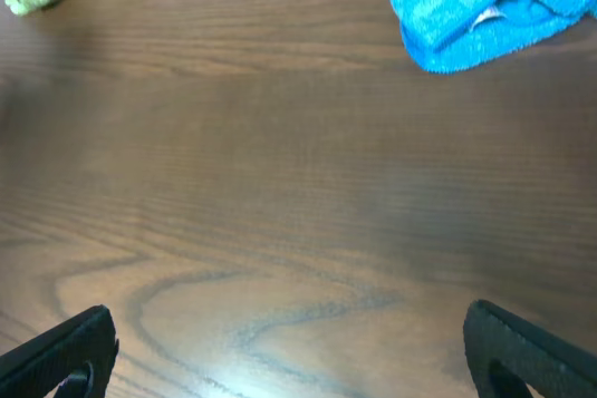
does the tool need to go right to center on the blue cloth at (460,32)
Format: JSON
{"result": true}

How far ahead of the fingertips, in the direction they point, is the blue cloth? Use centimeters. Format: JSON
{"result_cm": 21}

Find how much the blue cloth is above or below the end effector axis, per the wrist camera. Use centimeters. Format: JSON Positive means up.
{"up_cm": 7}

